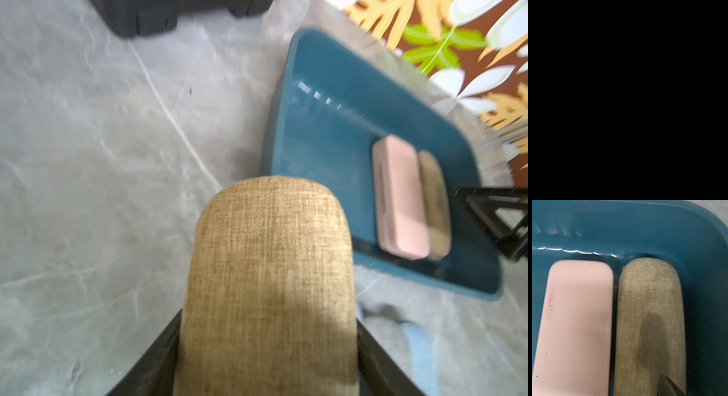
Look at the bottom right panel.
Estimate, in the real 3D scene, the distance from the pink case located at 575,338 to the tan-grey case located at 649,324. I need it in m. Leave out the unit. 0.068
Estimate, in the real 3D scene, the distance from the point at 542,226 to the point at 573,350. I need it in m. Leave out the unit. 0.132
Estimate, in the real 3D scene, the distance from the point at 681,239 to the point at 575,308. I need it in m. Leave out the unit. 0.122
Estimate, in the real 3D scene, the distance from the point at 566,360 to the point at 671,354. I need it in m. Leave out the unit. 0.091
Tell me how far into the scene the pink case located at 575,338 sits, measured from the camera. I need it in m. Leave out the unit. 0.154
